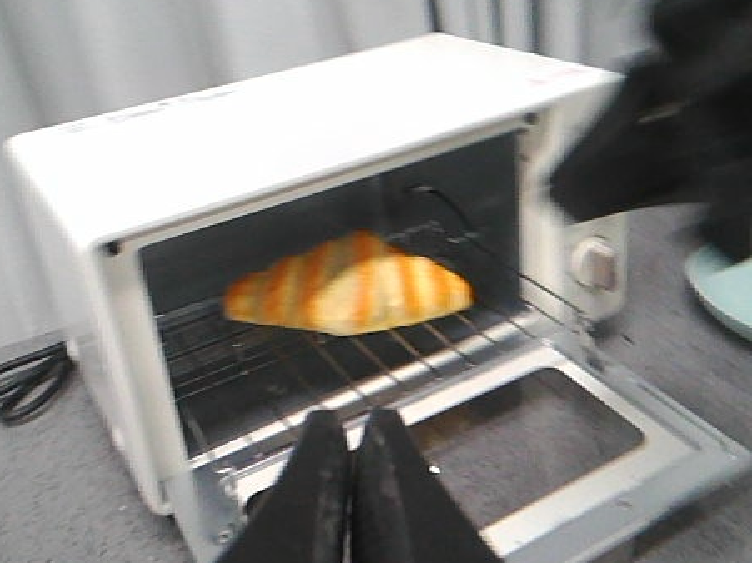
Side to side, the width of the bread near (x=354, y=285) is about 6.1 cm.
By my estimate, the bread near (x=354, y=285) is 49.3 cm from the camera.
The physical length of the bread near (x=354, y=285) comes to roughly 14.1 cm.
